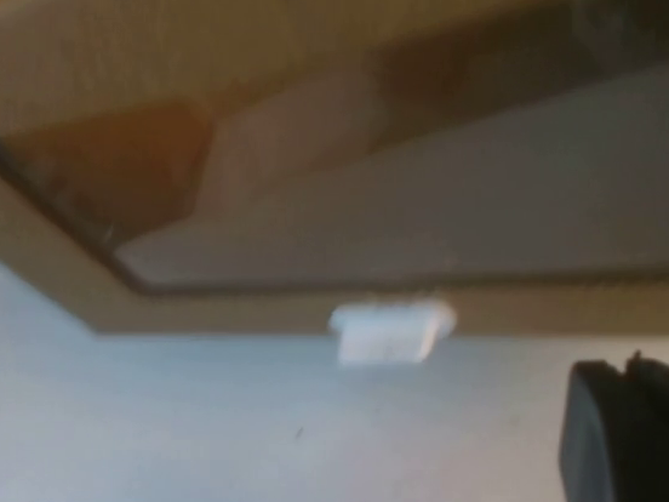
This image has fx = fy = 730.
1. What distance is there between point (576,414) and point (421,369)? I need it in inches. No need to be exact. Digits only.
11
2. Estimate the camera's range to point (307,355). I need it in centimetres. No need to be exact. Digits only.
43
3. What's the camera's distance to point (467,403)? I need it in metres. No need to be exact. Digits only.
0.36
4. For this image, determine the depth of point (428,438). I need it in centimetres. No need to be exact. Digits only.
36
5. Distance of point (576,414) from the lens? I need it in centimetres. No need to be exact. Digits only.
11
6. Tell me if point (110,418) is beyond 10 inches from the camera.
yes
